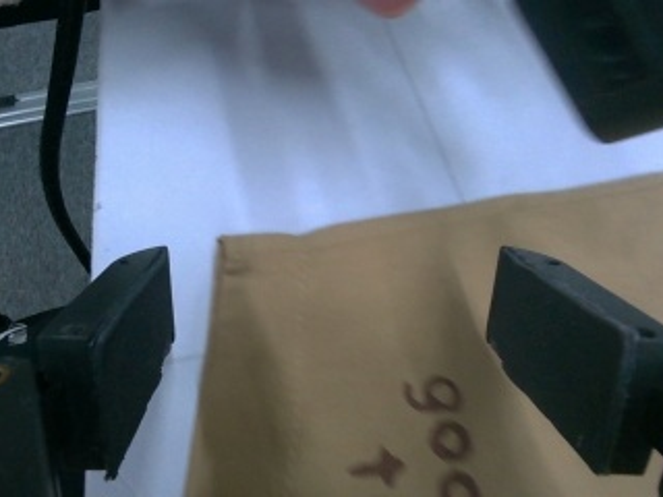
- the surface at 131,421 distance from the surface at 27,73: 49.4 inches.
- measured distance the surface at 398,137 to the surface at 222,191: 2.3 inches.
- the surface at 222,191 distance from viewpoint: 5.2 inches.
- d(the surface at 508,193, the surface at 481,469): 3.0 inches.
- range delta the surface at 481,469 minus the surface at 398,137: -1.7 inches.
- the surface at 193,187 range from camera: 5.3 inches.
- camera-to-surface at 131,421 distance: 2.9 inches.
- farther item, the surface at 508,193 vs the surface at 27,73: The surface at 27,73.
